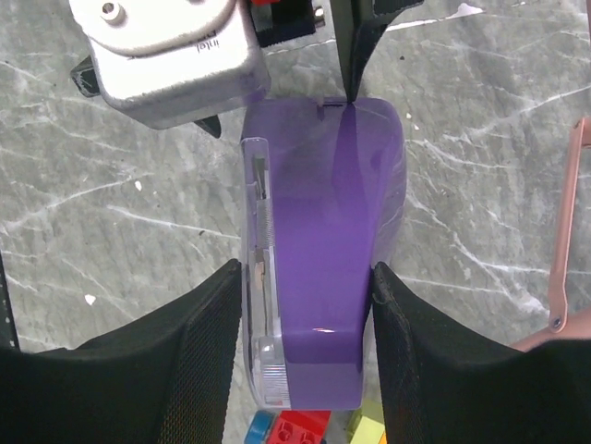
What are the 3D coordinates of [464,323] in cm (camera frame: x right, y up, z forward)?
(13.5, -8.1, 31.1)

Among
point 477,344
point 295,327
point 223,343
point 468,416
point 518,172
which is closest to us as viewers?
point 468,416

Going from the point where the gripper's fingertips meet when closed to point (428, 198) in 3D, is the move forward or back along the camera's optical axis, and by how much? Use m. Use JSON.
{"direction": "forward", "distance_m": 0.160}

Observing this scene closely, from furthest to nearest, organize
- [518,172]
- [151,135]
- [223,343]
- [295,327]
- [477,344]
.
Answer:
[151,135] → [518,172] → [295,327] → [223,343] → [477,344]

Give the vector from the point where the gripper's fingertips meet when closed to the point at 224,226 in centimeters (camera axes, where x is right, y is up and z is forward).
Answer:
(-6.2, 1.5, 18.4)

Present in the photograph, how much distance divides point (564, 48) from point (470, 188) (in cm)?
12.7

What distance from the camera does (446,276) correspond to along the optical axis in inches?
12.23

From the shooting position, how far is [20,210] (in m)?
0.358

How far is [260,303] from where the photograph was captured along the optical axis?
0.142 meters

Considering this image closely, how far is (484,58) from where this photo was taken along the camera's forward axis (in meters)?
0.298

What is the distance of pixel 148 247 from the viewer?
0.344m

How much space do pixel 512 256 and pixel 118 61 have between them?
0.302m

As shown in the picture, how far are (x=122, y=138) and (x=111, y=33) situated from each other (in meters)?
0.267

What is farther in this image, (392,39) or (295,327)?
(392,39)

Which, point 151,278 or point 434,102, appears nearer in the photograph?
point 434,102

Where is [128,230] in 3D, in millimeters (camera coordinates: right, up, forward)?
(-139, -7, 345)

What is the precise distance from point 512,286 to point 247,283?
247mm

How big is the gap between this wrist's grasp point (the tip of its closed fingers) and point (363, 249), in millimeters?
22

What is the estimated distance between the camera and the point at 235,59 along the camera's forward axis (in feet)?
0.309

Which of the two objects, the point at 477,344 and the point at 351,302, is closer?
the point at 477,344

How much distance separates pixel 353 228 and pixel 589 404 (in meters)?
0.128

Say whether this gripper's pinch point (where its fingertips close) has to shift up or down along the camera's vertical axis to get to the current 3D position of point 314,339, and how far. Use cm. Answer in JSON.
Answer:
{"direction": "down", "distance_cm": 2.2}

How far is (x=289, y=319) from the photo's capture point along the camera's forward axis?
0.137 metres

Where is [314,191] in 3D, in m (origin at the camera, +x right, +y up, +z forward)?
(0.008, 0.013, 0.171)

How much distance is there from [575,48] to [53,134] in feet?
1.398

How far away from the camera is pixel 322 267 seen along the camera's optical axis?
146 millimetres

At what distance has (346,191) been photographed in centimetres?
17.1
